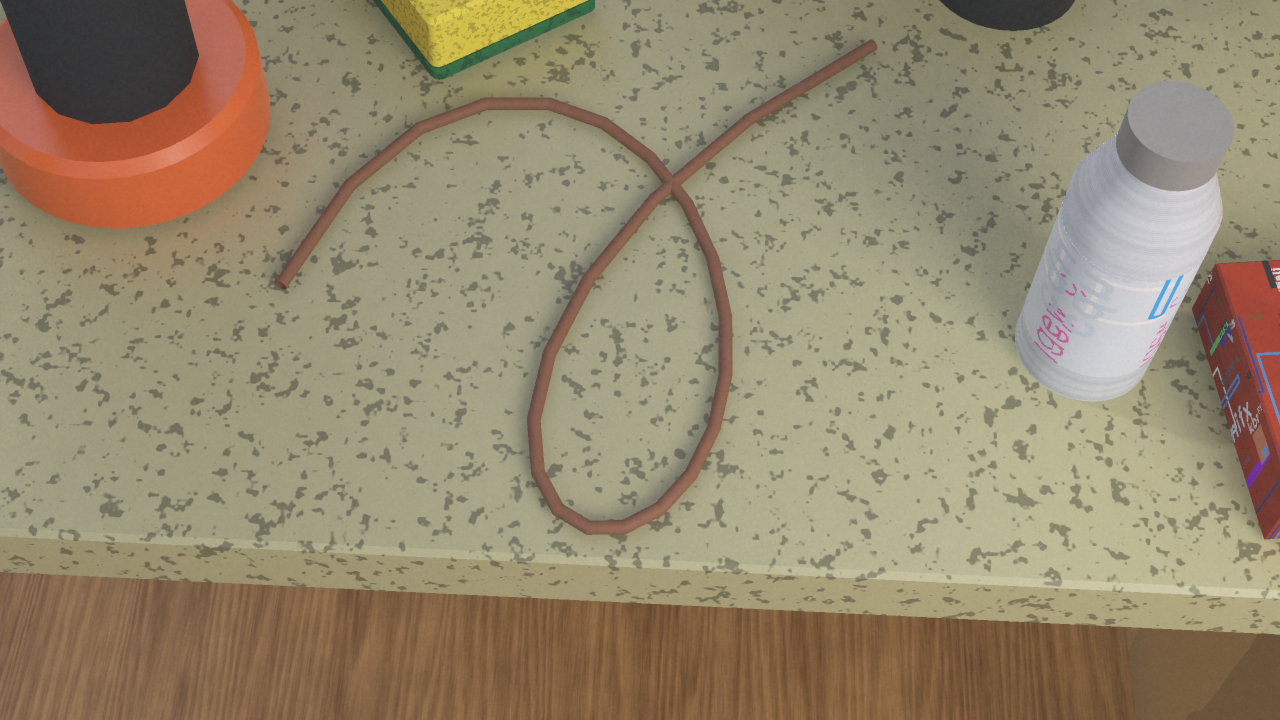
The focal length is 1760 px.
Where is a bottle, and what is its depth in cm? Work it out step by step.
Location: (1126, 244)
Endpoints: (1061, 206), (1195, 273)
Size in pixels = sqrt((1195 - 1061)^2 + (273 - 206)^2) = 150 px
Actual size ≈ 4.4 cm
Distance = focal length * actual size / size in pixels = 1760 * 4.4 / 150 = 51.6 cm
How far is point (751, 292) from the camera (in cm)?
60.1
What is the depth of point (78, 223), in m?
0.603
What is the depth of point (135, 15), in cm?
55.5
